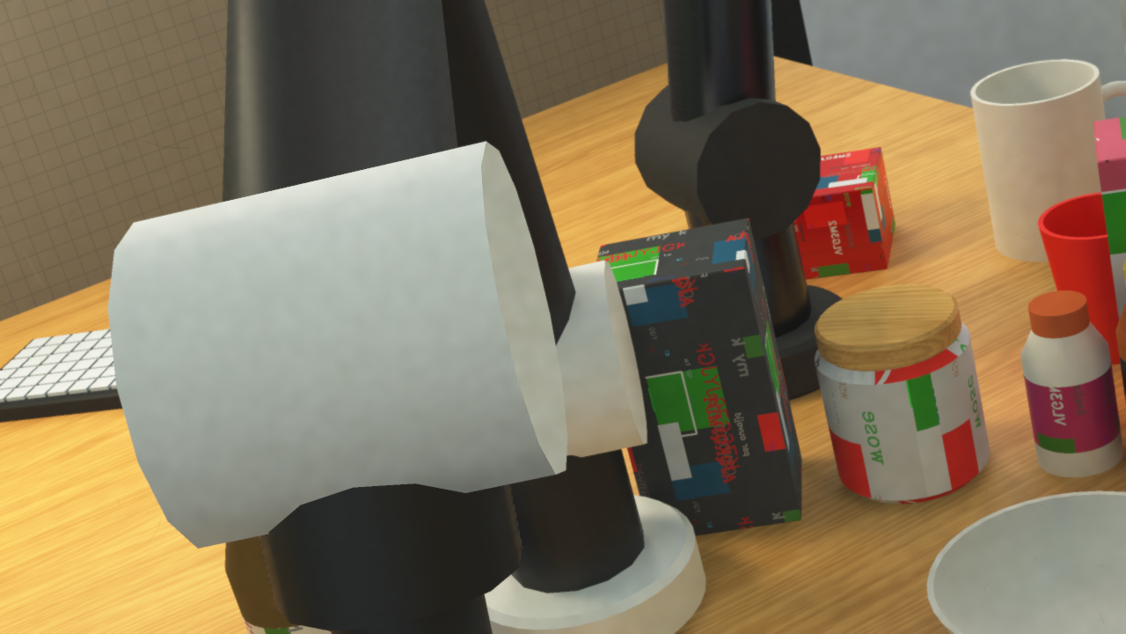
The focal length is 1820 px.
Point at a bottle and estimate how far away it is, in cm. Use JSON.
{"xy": [1070, 388], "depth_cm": 95.2}
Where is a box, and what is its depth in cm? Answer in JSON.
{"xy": [708, 379], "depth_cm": 97.3}
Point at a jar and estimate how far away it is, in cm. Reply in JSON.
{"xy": [901, 394], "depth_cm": 95.8}
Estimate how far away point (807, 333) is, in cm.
113.4
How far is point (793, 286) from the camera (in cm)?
113.7
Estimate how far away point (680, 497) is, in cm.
100.6
